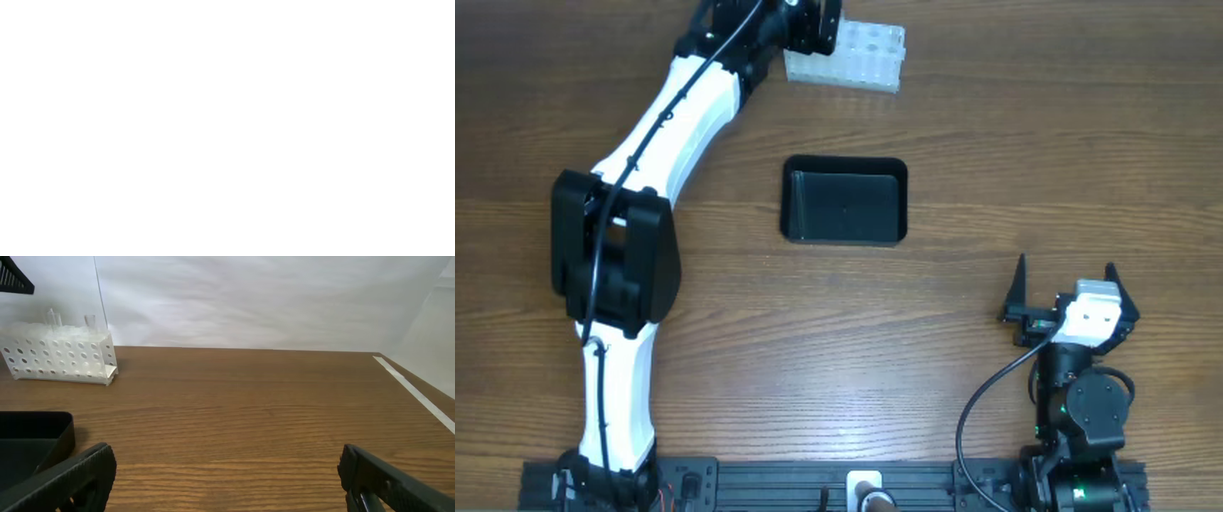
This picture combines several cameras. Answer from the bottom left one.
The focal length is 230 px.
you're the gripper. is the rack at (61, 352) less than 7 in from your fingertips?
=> no
